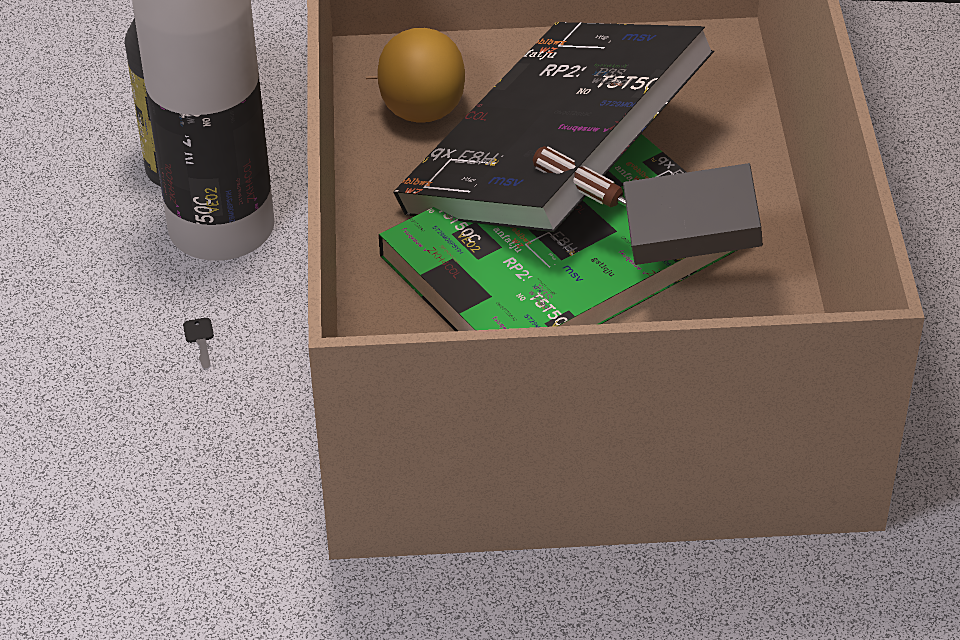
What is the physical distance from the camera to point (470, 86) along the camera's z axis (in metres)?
1.961

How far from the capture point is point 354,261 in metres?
1.811

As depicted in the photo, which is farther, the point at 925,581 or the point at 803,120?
the point at 803,120

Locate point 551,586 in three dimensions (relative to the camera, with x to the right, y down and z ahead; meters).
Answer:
(0.050, 0.188, 1.583)

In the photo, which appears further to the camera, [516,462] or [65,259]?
[65,259]

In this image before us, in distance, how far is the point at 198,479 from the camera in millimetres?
1656

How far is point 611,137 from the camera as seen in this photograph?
5.828ft

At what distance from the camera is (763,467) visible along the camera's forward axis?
1.556 m

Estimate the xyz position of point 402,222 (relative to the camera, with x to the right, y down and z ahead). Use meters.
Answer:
(-0.062, -0.078, 1.805)

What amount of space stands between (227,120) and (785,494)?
1.680 ft

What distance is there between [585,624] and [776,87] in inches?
23.20

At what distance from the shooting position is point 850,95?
162.0 centimetres

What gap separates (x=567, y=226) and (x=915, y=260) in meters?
0.282

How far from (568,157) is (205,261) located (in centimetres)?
30.8

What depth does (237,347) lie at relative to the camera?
1750 millimetres

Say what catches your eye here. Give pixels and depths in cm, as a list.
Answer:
- box [692,214]: 170.6 cm
- key [200,337]: 175.4 cm

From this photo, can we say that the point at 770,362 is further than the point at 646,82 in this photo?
No

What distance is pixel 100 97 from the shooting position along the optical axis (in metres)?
1.962
